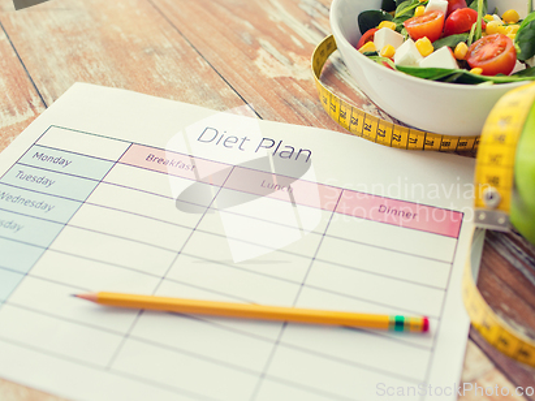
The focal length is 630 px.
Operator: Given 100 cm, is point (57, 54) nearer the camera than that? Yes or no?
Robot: Yes
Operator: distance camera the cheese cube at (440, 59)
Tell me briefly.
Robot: The depth is 39.2 cm.
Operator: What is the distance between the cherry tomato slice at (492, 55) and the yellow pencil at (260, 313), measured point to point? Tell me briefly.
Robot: ~21.4 cm
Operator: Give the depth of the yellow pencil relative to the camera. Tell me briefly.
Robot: Its depth is about 32.6 cm.
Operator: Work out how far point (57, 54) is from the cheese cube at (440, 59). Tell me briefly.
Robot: Looks like 31.5 cm.
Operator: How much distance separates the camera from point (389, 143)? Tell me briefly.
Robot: Its depth is about 41.9 cm.
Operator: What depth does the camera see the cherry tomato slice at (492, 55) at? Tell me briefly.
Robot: I'd say 39.5 cm.
